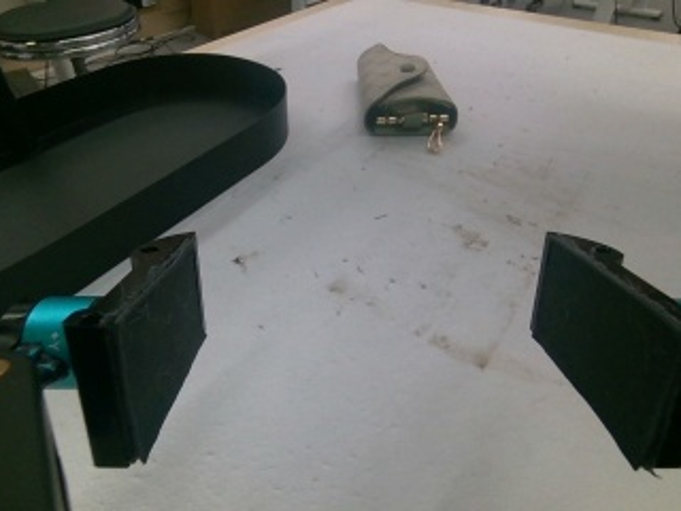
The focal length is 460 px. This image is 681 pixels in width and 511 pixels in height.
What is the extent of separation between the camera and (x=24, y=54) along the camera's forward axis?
878mm

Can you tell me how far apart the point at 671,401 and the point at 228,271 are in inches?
6.97

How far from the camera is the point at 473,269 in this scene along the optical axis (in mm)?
219

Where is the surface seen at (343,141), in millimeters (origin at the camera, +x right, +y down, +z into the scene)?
(2, -78, 315)

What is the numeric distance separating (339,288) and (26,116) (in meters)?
0.24

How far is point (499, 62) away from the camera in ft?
1.42

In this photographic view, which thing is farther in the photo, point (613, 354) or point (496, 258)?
point (496, 258)

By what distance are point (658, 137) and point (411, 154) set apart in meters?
0.17

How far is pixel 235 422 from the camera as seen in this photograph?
0.513 feet

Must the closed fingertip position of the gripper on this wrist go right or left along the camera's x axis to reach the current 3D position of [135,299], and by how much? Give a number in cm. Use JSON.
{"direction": "left", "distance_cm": 4.1}

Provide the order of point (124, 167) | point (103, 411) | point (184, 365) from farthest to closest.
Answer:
point (124, 167), point (184, 365), point (103, 411)

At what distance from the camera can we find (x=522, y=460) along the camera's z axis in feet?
0.49

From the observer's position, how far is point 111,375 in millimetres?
69

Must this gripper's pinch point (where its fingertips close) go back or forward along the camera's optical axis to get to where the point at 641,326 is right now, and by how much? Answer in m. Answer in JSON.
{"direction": "back", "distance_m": 0.039}

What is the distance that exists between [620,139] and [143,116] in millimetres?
339

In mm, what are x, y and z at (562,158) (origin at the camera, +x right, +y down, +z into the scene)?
(143, -62, 300)

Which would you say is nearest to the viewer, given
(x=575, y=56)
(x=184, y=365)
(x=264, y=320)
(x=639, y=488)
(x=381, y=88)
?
(x=184, y=365)

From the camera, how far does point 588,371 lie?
89mm

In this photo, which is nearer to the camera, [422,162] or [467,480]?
[467,480]

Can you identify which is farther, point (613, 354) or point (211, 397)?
point (211, 397)

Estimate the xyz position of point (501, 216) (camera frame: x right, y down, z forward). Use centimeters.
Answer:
(8.7, -2.1, 25.3)

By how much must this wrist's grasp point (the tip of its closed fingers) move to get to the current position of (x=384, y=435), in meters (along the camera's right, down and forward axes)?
(0.008, 0.054, 0.043)

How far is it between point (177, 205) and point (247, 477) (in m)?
0.15

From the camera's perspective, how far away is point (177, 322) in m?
0.09

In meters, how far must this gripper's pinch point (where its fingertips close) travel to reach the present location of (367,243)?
0.12

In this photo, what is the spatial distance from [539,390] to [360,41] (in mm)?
416

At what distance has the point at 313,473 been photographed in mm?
145
